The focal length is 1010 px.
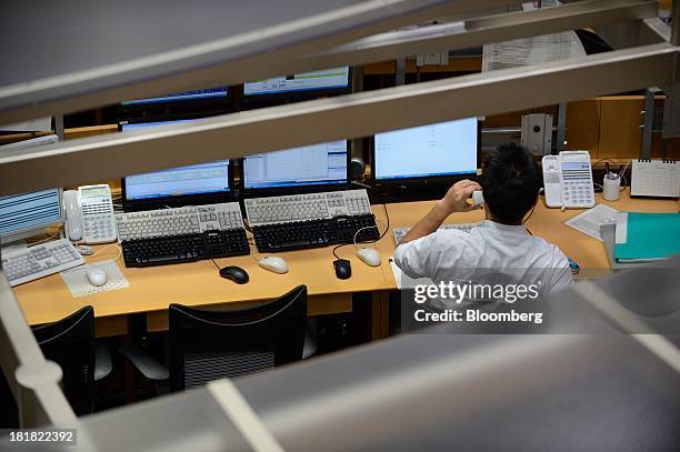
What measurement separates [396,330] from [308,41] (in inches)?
132

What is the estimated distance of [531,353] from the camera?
736mm

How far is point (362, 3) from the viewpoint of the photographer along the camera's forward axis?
73cm

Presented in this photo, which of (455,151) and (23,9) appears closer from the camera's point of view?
(23,9)

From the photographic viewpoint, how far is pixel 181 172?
3760mm

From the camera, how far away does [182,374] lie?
320cm

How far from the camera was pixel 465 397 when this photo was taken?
0.68m

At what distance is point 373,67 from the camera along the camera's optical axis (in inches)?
218

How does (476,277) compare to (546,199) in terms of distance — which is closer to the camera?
(476,277)

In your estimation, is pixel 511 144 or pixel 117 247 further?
pixel 117 247

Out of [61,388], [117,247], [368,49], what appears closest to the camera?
[61,388]

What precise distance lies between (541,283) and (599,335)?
2.33 metres

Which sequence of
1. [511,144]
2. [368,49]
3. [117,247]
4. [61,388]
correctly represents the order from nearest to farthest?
[61,388], [368,49], [511,144], [117,247]

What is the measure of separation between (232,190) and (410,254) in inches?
36.6

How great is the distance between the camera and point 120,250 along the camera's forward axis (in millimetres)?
3666

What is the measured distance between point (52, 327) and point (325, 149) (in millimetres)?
1332

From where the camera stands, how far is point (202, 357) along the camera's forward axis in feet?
10.4

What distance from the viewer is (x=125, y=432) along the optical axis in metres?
0.62

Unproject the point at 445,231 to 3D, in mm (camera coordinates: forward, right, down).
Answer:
(3139, 326, 17)

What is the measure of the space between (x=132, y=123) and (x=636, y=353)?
2.95 metres

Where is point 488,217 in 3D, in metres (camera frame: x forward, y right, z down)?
(3.15, 0.46, -0.03)

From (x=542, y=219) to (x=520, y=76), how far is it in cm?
324

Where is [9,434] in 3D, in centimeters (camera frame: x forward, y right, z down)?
(65, -21, 13)
